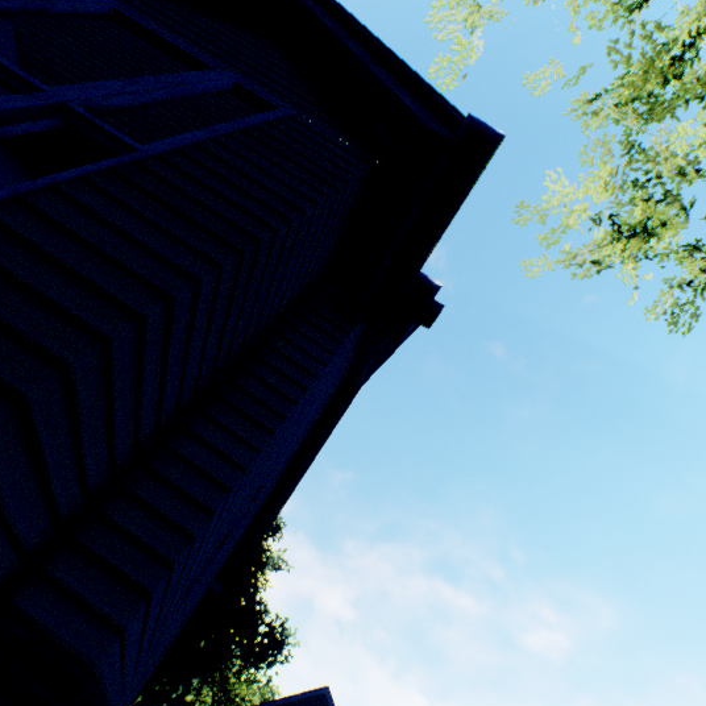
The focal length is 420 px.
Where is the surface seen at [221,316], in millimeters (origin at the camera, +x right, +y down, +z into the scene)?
(-725, -196, 2279)

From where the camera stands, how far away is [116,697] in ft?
11.9

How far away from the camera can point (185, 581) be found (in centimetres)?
311

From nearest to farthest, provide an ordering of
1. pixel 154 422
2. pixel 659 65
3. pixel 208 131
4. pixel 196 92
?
1. pixel 154 422
2. pixel 208 131
3. pixel 196 92
4. pixel 659 65

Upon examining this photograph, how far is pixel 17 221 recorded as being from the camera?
163cm

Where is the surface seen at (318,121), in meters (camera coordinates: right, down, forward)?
(-0.31, -1.94, 3.65)

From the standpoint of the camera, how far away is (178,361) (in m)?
2.08

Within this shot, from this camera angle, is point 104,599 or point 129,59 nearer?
point 104,599

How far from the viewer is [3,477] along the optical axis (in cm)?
130

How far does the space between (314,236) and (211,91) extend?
4.84ft

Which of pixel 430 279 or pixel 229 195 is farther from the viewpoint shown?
pixel 430 279

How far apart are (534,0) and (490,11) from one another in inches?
75.4

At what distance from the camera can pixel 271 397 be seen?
2.99m

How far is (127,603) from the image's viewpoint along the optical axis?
1.86m

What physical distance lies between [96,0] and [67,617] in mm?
4511

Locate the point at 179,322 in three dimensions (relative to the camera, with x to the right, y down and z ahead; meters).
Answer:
(-0.78, -0.14, 1.85)

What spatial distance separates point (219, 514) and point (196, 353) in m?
1.06

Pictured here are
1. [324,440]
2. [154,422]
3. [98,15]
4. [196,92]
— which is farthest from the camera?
[324,440]

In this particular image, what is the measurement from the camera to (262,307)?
9.41ft

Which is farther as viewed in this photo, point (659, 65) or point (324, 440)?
point (324, 440)

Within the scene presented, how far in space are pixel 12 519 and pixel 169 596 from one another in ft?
5.10

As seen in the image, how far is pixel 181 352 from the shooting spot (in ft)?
6.71

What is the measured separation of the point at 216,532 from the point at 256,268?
2108 mm
